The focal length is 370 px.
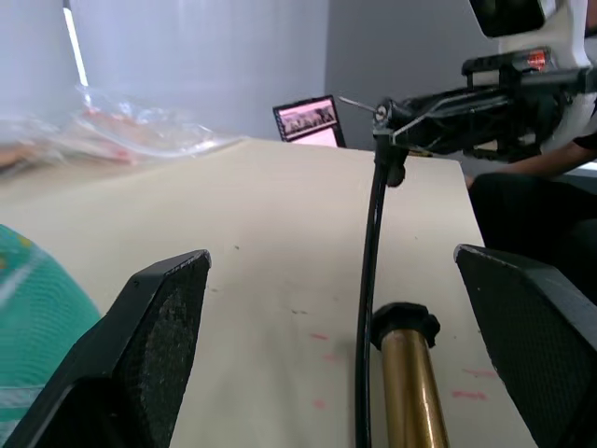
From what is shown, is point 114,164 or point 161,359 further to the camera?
point 114,164

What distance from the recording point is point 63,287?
0.459 feet

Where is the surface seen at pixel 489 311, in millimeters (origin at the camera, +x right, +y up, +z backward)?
(45, -21, -87)

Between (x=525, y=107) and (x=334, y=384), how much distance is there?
0.181 meters

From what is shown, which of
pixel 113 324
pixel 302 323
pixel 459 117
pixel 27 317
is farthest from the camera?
pixel 302 323

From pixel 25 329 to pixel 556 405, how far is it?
0.147 m

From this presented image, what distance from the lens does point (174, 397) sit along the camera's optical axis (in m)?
0.074

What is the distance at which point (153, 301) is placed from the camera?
0.067 meters

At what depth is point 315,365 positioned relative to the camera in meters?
0.229

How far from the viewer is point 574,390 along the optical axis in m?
0.060

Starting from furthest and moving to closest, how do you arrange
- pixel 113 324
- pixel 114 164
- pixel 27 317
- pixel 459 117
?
pixel 114 164
pixel 459 117
pixel 27 317
pixel 113 324

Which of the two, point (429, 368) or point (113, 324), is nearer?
point (113, 324)

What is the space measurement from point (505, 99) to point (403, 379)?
5.96 inches

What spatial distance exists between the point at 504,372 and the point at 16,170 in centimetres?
66.2

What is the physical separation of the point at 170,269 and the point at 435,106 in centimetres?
14.1

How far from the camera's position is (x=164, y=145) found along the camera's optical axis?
1.983 ft

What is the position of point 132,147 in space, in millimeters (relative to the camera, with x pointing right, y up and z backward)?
(-263, 121, -574)

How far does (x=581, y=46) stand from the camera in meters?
0.183

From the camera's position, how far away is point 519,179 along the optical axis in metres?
0.898

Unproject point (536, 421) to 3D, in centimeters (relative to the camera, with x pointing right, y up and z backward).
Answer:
(4.5, -3.8, -6.9)

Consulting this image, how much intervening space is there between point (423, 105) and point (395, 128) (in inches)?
0.65

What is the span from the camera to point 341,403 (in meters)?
0.204

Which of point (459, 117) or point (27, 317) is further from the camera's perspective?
point (459, 117)
